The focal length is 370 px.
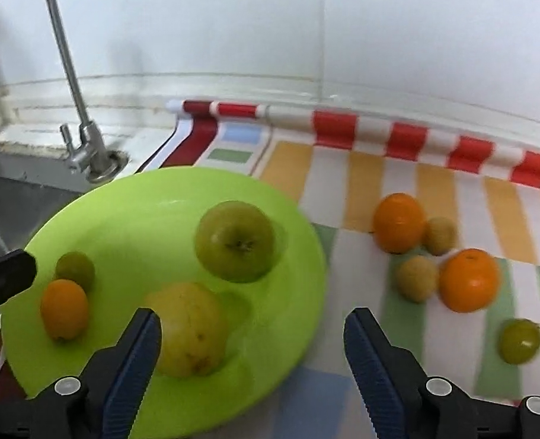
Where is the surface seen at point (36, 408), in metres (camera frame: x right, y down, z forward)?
(-0.050, 0.041, 0.059)

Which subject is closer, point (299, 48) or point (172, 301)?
point (172, 301)

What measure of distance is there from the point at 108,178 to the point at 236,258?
0.745ft

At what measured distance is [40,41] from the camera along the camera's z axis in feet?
1.26

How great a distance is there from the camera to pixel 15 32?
37.8 centimetres

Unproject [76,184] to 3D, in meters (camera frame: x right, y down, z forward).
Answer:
(-0.213, -0.039, 0.363)

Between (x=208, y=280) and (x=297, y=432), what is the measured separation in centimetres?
11.4

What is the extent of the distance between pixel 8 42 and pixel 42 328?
1.499 feet

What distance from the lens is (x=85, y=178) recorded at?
1.201ft

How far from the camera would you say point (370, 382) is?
0.296ft

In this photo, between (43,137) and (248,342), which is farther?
(43,137)

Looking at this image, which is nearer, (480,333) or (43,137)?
(480,333)

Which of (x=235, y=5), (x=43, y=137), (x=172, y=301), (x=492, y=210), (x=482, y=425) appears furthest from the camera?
(x=43, y=137)

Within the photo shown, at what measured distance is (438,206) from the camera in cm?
28.9

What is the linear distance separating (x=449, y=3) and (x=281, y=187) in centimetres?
22.5

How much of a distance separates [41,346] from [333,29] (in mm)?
341

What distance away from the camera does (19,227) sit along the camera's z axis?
0.32 m

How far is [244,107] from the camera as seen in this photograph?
34.8cm

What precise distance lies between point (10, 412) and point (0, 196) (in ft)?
1.35

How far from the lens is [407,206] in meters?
0.24

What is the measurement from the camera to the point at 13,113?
46.7 centimetres

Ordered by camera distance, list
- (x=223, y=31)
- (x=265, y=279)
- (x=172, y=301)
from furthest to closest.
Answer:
(x=223, y=31)
(x=265, y=279)
(x=172, y=301)

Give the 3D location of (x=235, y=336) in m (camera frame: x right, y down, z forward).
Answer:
(-0.019, 0.067, 0.200)
